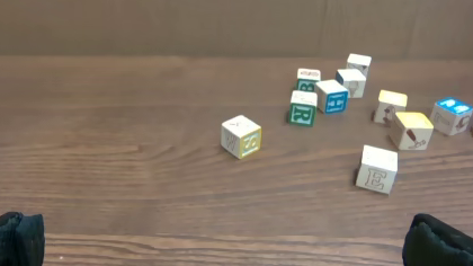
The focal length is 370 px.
If this photo were flipped top-to-bottom, would the white printed cube located at (239, 130) appear to the right or left of the cream cube located at (392, 99)? Answer: Left.
Poking the white printed cube located at (239, 130) so it drifts away from the butterfly cube located at (452, 113): right or left side, as the camera sees it? Answer: Right.
If the camera were rotated 180 degrees about its viewing axis, would the cream cube located at (392, 99) appear to the left of the gripper? Answer: Yes.
